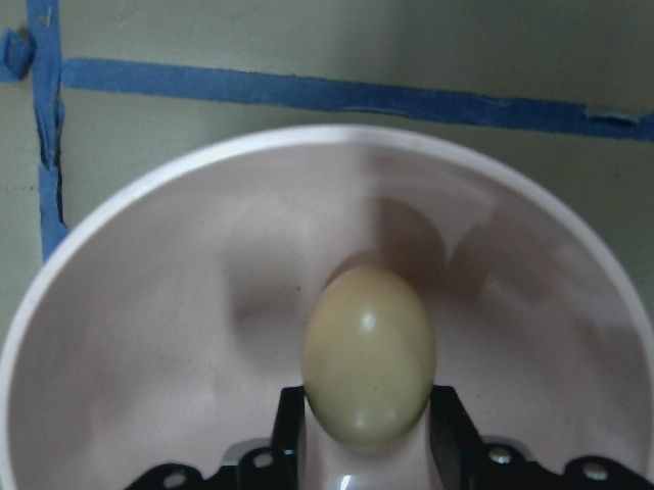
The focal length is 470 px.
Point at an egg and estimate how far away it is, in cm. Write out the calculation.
Pixel: (369, 356)
Endpoints: (368, 265), (368, 451)
Size in the image = 451 - 265 = 186 px
Physical size ≈ 5.7 cm
Distance from the camera = focal length · physical size / size in the image = 470 · 5.7 / 186 = 14.4 cm
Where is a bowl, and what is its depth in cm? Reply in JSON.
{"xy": [153, 347], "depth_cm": 14.9}
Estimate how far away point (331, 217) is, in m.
0.152
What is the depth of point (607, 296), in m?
0.100
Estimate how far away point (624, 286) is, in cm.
9.5
